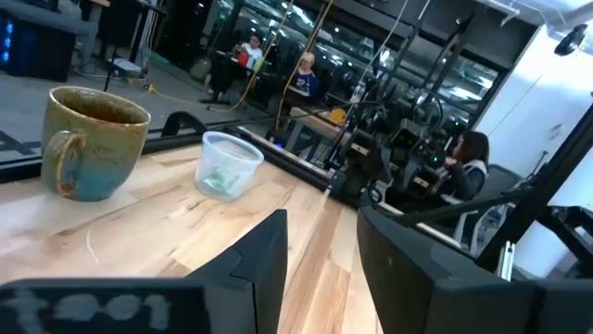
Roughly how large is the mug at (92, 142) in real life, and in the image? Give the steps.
Real size ≈ 13.8 cm
Edges: (81, 201), (102, 92)
Apparent size = √((102 - 81)² + (201 - 92)²) = 111 px
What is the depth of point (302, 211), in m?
0.602
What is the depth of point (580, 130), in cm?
61.4
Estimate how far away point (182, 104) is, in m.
3.861
